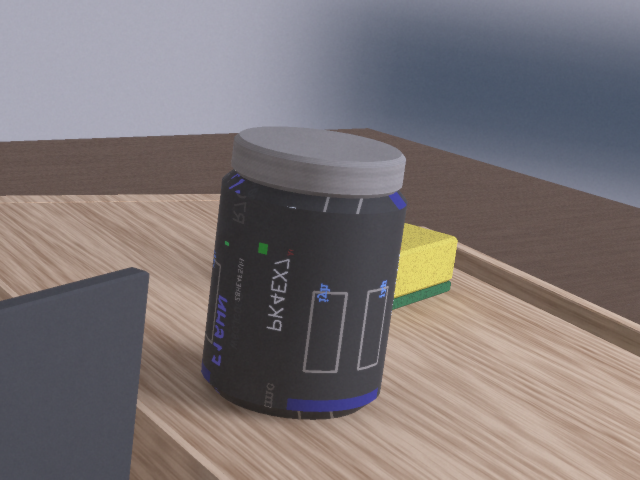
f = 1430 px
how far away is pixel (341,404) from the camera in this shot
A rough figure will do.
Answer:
It's about 23 inches away.
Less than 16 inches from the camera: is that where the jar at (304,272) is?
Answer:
nope
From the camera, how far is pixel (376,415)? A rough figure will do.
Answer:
24 inches or so.
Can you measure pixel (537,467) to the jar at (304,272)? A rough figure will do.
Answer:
roughly 5 inches
